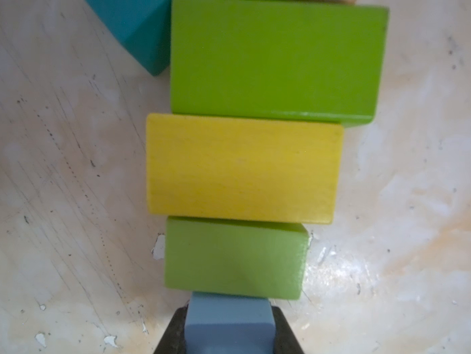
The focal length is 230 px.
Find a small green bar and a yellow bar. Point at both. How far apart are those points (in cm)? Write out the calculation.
Small green bar: pixel (234, 259), depth ≈ 7.6 cm
Yellow bar: pixel (242, 168), depth ≈ 6.8 cm
Difference across the image ≈ 2.8 cm
Depth difference = 7.6 − 6.8 = 0.8 cm
Distance = √(difference across the image² + depth difference²) = √(2.8² + 0.8²) = 2.9 cm
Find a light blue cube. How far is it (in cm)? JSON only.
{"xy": [228, 336], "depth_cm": 7.2}
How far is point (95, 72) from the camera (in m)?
0.091
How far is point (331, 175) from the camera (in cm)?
6.7
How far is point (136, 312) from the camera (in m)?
0.109
